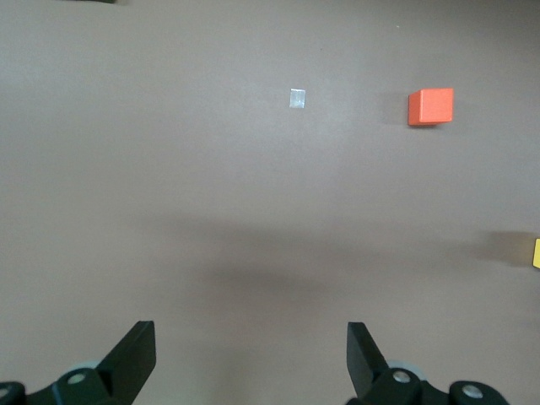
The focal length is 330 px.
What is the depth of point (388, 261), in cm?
57.8
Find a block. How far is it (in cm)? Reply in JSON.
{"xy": [430, 105], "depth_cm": 49.3}
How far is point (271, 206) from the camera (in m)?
0.57
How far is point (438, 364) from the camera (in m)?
0.60
